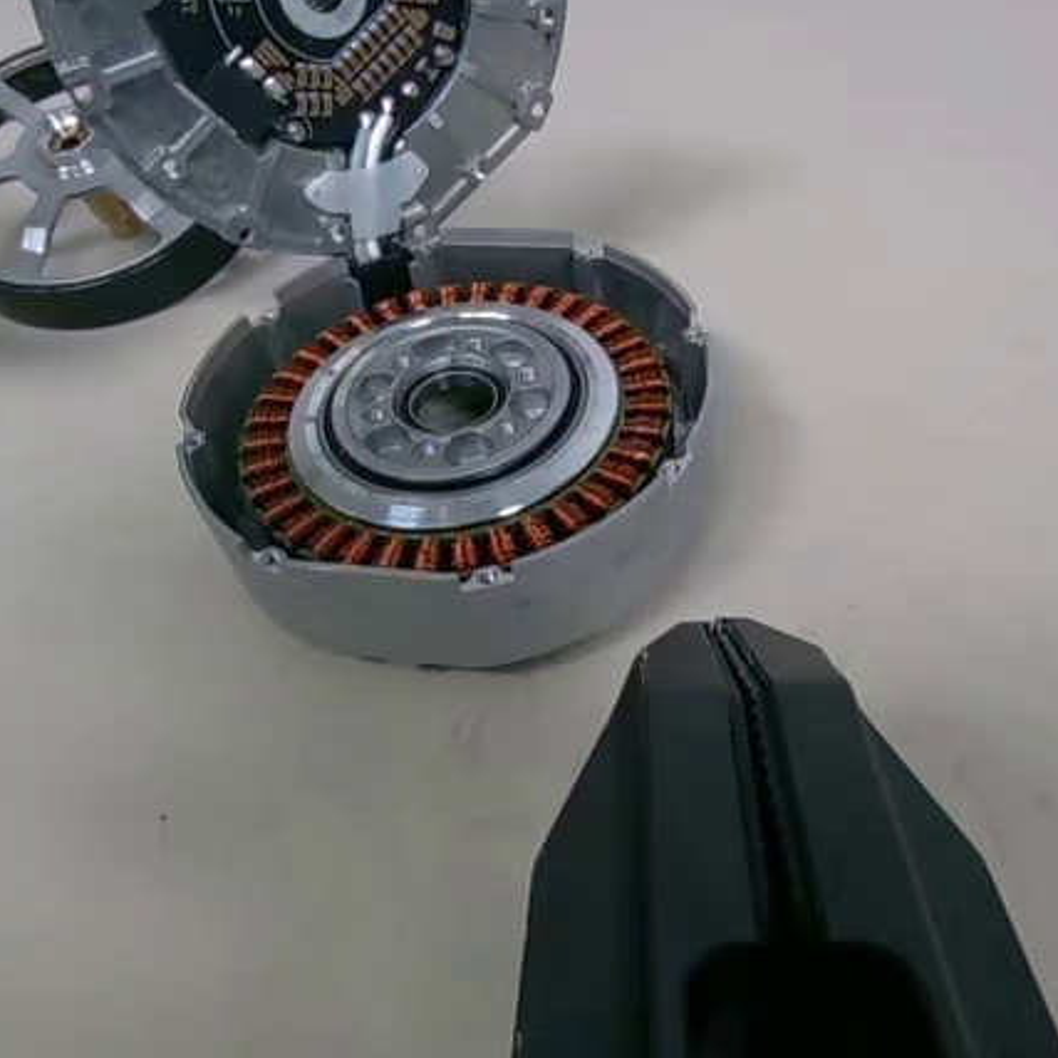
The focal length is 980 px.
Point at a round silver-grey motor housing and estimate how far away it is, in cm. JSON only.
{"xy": [524, 608], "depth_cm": 15.3}
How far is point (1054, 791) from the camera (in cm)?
14.6
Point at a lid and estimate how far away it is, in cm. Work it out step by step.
Pixel: (315, 100)
Edge pixels: (78, 105), (551, 105)
Size in the image = 551 - 78 = 473 px
Real size ≈ 8.7 cm
Depth = focal length · real size / size in the image = 980 · 8.7 / 473 = 18.0 cm
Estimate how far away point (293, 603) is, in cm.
15.9
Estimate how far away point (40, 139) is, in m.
0.23
